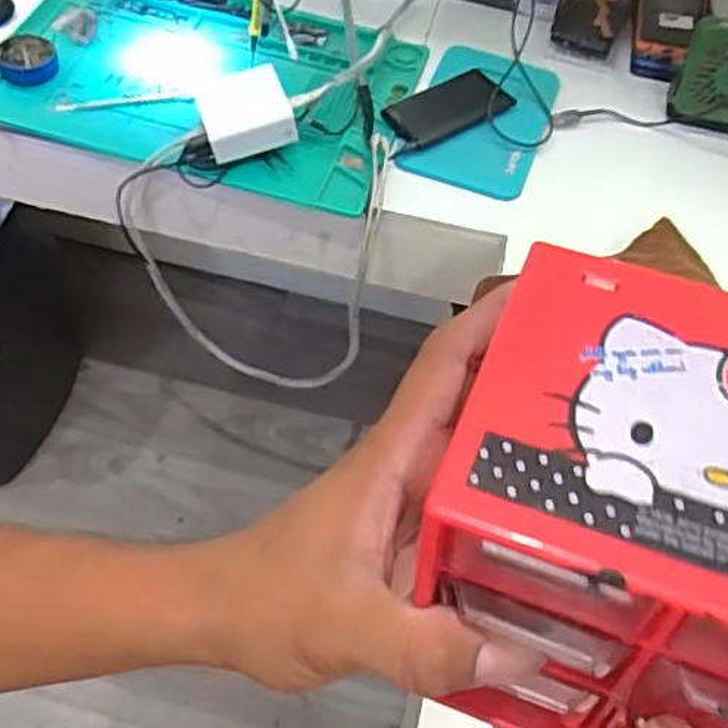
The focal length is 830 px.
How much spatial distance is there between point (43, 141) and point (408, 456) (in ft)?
2.350

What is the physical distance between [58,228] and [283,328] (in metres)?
0.506

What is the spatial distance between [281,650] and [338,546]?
0.118ft

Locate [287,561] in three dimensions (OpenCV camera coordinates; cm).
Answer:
(-2.4, 6.2, 25.7)

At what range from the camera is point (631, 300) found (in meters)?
0.223

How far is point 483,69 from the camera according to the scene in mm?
927

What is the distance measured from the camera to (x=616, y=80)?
3.150ft

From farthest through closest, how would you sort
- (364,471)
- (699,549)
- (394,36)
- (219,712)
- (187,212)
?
1. (219,712)
2. (394,36)
3. (187,212)
4. (364,471)
5. (699,549)

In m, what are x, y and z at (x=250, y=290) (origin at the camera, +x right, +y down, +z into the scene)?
(-0.236, -0.152, 1.731)

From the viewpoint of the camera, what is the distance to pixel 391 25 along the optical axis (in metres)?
0.964

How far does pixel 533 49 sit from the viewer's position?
95.5cm

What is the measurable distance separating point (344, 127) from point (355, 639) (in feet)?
2.318

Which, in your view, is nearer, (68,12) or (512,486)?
(512,486)

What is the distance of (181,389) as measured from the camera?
5.281ft

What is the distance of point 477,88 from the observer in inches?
35.86

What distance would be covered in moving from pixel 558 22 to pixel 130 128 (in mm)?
500

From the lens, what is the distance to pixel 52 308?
177.6 cm

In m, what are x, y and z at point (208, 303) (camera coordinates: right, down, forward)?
(-0.338, -0.129, 1.795)

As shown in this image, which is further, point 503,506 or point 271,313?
point 271,313

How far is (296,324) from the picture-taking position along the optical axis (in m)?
1.809

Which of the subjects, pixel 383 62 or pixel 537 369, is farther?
pixel 383 62

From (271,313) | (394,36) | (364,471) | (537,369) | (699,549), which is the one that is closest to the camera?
(699,549)

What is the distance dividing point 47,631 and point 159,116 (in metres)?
0.674
